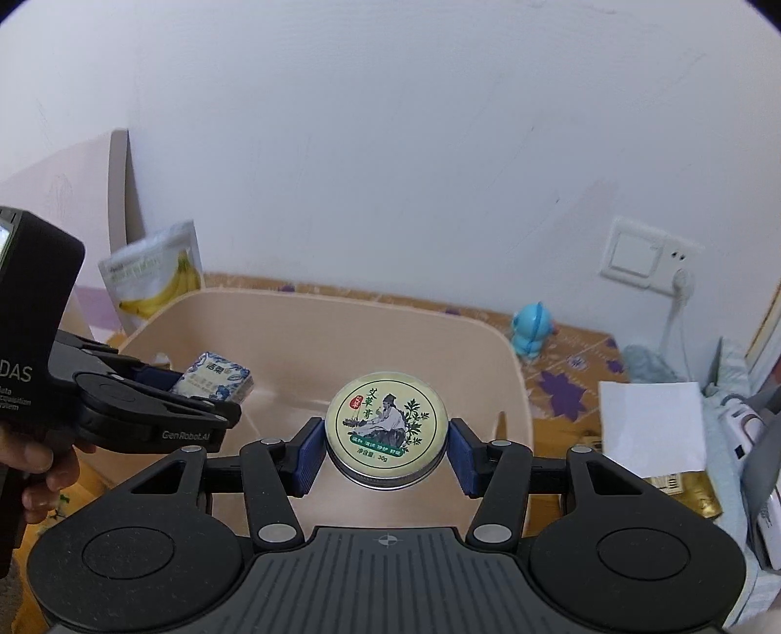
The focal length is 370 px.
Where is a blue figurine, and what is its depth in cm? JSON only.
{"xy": [531, 329], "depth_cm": 41.3}
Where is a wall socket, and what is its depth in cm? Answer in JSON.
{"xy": [644, 260], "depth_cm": 41.8}
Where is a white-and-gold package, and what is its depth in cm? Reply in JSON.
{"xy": [654, 433], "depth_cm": 23.6}
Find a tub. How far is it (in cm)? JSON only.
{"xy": [341, 312], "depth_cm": 30.3}
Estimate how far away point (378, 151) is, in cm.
42.6
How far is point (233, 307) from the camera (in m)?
0.315
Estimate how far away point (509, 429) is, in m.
0.229
